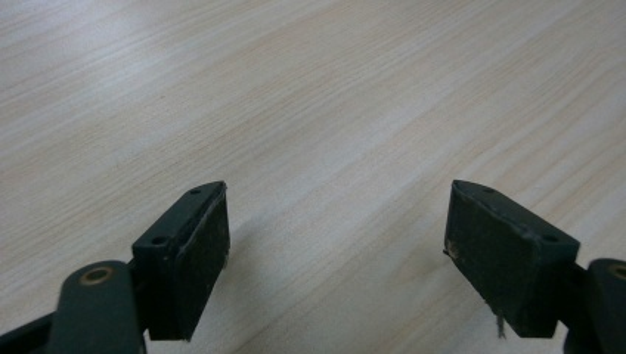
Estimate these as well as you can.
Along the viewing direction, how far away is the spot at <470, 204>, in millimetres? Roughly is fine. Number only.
77
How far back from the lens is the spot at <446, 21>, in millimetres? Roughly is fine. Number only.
169
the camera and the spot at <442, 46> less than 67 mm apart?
no
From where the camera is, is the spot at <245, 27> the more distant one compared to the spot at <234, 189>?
yes
